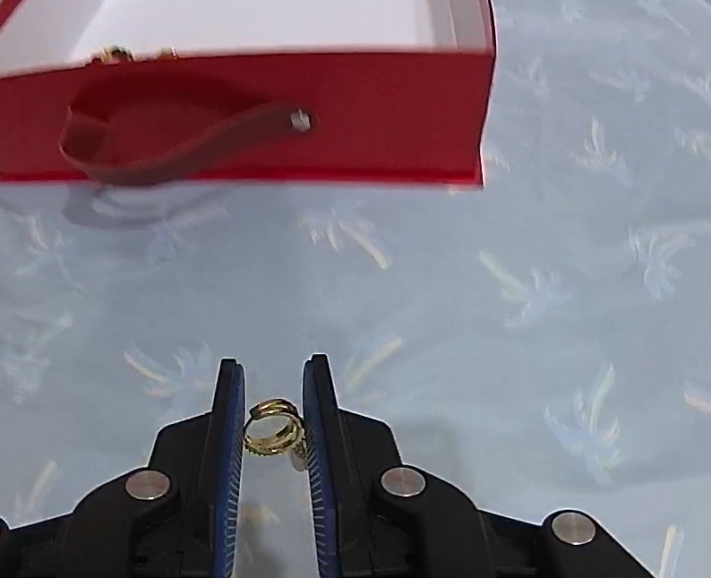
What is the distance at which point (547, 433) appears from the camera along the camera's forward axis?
0.730ft

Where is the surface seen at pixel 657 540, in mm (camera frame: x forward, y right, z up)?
(189, 128, -105)

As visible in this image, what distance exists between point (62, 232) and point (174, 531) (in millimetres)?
277

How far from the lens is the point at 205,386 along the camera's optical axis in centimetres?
23.9

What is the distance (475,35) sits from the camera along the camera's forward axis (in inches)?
11.32

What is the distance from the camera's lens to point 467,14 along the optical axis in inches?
12.35

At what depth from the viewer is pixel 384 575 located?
0.07 meters

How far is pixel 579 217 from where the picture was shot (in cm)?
29.3

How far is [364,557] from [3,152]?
0.35m

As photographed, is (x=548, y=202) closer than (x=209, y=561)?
No

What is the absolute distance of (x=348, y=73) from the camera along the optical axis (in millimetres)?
247

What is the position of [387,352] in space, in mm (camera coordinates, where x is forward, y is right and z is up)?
(249, 15, -28)

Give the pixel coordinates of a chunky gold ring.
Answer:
[272,428]

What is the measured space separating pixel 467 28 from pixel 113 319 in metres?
0.27

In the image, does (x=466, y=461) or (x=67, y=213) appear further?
(x=67, y=213)

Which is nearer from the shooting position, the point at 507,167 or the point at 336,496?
the point at 336,496

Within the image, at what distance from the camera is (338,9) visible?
394 mm

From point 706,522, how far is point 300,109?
276 millimetres
